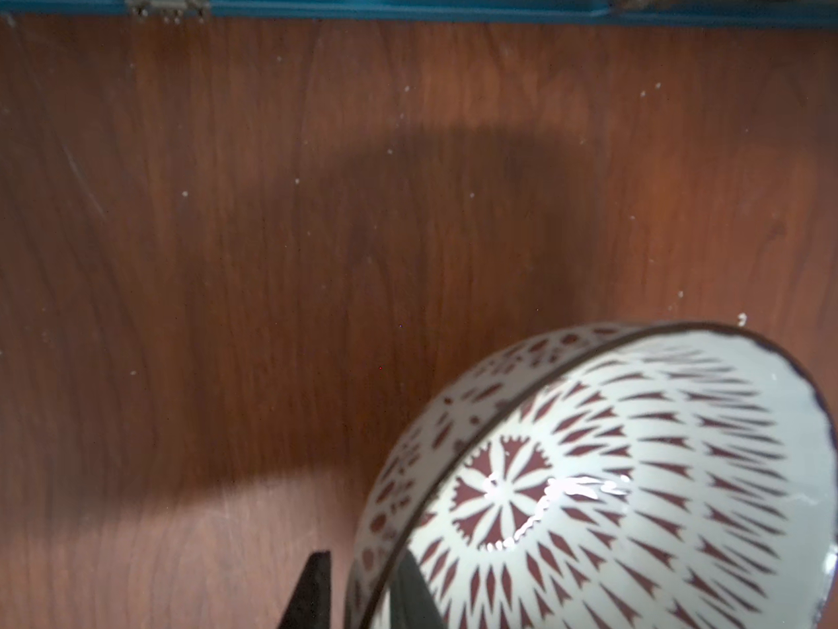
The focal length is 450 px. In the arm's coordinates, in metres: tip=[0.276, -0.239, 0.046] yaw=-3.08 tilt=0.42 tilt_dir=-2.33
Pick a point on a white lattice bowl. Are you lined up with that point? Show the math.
White lattice bowl: at (605, 494)
Where the gripper would land: (327, 478)
Error right in the image ≈ 0.079 m
Error up in the image ≈ -0.006 m
Image right, in the arm's axes = (cos(yaw), sin(yaw)) = (cos(-3.08), sin(-3.08)) = (-0.998, -0.062)
Image up, in the arm's axes = (-sin(yaw), cos(yaw)) = (0.062, -0.998)
Move = error right × image right + error up × image up = 0.079 × (-0.998, -0.062) + (-0.006) × (0.062, -0.998) = (-0.079, 0.001) m
Target = tip + move = (0.276, -0.239) + (-0.079, 0.001) = (0.197, -0.238) m
Length of the move = √((-0.079)² + 0.001²) = 0.079 m
Lined up (within 0.02 m)? 0.079 ≥ 0.02, so no
